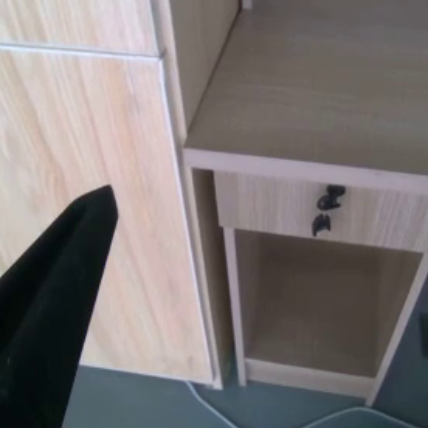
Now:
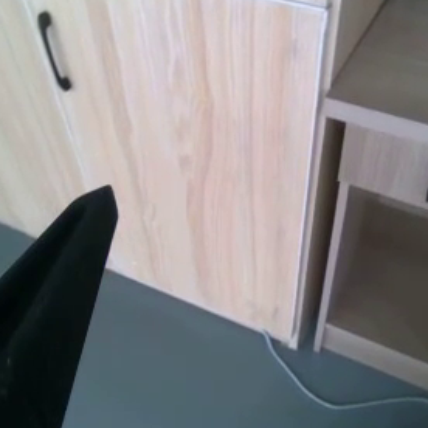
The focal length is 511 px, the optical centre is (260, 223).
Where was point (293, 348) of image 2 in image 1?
[219, 388]
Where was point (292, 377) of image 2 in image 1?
[224, 420]
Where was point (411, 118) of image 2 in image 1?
[279, 156]
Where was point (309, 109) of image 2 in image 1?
[168, 162]
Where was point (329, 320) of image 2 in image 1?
[248, 355]
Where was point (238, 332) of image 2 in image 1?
[157, 386]
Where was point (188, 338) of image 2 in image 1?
[104, 406]
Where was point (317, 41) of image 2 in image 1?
[158, 92]
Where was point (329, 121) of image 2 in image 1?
[195, 171]
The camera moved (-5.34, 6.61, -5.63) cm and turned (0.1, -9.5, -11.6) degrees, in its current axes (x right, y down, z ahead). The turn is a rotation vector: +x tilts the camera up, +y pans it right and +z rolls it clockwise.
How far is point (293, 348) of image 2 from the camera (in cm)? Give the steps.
Match in image 1: (219, 388)
Lens distortion: small
Without the rotation = (219, 388) rotated by (-0.1, 9.5, 11.6) degrees = (271, 385)
Parallax in y = 385 - 348 = 37 px
Pixels from centre = 385 - 223 = 162 px
Depth = (focal length * move down - pixels from centre * move ahead) / parallax = (511 * 6.61 - 162 * (-5.63)) / 37 = (3377.71 - (-912.06)) / 37 = 4289.77 / 37 = 115.9 cm
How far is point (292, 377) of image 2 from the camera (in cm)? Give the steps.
Match in image 1: (224, 420)
Lens distortion: small
Without the rotation = (224, 420) rotated by (-0.1, 9.5, 11.6) degrees = (269, 417)
Parallax in y = 417 - 377 = 40 px
Pixels from centre = 417 - 223 = 194 px
Depth = (focal length * move down - pixels from centre * move ahead) / parallax = (511 * 6.61 - 194 * (-5.63)) / 40 = (3377.71 - (-1092.22)) / 40 = 4469.93 / 40 = 111.7 cm
